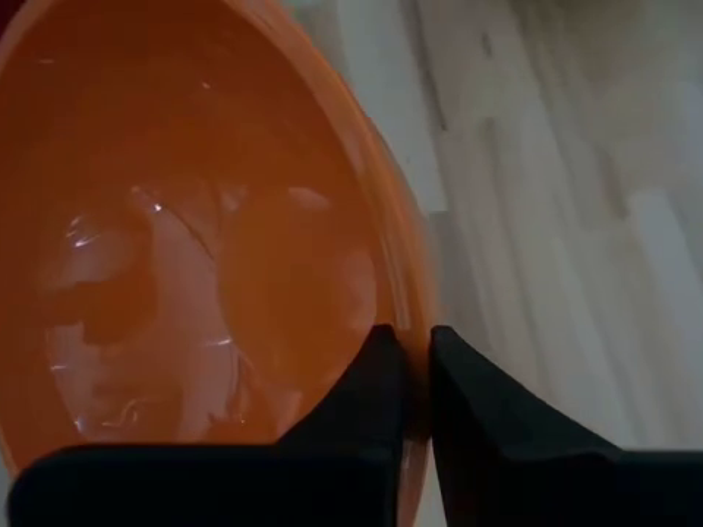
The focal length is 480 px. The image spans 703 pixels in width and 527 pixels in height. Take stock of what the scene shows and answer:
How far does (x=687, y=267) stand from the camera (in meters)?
0.247

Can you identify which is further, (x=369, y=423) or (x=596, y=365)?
(x=596, y=365)

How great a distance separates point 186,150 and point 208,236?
3.0cm

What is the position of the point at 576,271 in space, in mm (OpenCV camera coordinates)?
(126, 5, 261)

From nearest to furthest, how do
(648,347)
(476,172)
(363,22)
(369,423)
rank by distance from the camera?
(369,423) < (648,347) < (476,172) < (363,22)

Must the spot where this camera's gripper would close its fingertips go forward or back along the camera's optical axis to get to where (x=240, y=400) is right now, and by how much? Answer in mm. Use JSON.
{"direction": "forward", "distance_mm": 55}

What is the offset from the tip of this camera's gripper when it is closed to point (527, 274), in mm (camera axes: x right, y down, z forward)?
(88, -13, 158)

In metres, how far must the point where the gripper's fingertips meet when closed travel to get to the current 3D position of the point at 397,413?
0.043

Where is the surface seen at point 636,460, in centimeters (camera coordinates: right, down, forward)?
(2.1, 1.4, 3.4)

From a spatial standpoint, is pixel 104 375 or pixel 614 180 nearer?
pixel 104 375

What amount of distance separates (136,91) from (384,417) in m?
0.140

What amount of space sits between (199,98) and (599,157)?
0.229 metres

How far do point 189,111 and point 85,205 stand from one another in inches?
2.31

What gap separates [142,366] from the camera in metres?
0.176

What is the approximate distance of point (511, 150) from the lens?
287 millimetres

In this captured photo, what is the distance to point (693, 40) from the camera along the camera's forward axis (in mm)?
275

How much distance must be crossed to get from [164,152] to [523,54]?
240 millimetres

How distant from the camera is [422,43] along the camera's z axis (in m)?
0.319

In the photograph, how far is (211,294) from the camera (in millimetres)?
169

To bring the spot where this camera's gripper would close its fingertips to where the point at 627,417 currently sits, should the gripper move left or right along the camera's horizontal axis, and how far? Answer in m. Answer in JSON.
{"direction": "right", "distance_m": 0.129}

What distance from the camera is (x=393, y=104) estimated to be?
314 mm

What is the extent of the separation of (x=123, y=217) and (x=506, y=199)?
0.206 m

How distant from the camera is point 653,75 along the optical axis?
10.86 inches

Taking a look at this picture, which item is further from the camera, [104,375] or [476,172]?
[476,172]

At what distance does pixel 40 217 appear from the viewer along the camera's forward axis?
0.578 ft

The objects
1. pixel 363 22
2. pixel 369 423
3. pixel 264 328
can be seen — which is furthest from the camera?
pixel 363 22

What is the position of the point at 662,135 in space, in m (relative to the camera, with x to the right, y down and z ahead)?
(0.179, -0.074, 0.267)
